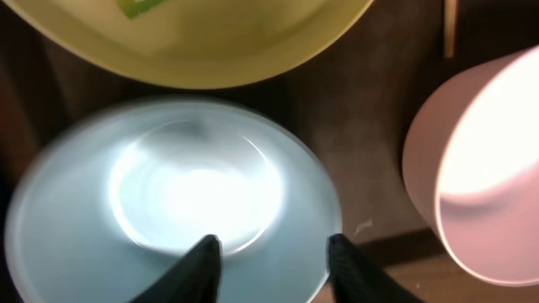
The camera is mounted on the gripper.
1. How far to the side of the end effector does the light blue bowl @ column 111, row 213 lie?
left: 8.0 cm
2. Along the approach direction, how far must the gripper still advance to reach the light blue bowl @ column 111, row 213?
about 3.8 cm
